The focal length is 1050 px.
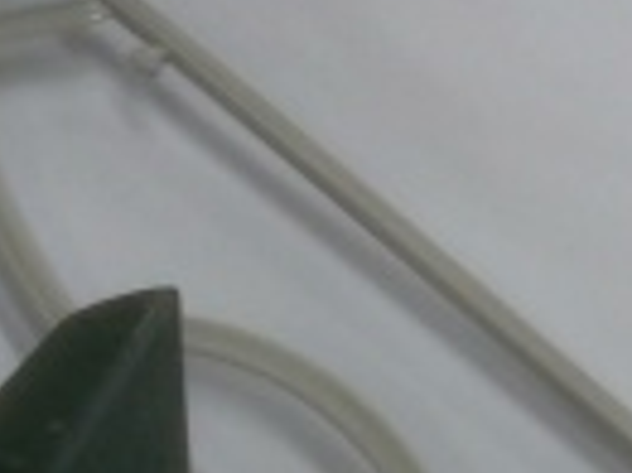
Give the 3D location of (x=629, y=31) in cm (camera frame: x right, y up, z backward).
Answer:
(12.2, 7.9, -40.1)

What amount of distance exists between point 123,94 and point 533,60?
0.15 meters

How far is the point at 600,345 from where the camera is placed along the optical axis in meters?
0.28

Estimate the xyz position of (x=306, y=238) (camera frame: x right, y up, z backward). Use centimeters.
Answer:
(-0.2, -0.1, -28.8)

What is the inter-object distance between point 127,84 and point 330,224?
0.08m

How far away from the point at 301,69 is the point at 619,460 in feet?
0.52

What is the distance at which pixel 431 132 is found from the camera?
332mm

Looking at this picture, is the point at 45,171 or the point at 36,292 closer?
the point at 36,292

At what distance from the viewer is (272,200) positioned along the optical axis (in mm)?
297

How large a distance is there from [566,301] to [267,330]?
0.09 meters

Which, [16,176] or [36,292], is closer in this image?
[36,292]

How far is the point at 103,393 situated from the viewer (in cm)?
8.1

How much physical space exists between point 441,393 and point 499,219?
7.0 centimetres

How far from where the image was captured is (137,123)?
307mm

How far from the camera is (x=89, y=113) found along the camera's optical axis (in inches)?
11.99

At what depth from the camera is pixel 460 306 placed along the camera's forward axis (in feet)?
0.92

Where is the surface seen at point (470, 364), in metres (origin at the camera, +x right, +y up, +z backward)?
(0.041, -0.033, -0.270)

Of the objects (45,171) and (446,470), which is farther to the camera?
(45,171)

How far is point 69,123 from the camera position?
30.1cm

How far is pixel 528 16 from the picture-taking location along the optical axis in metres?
0.39

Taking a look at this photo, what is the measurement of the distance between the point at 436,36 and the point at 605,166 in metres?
0.08
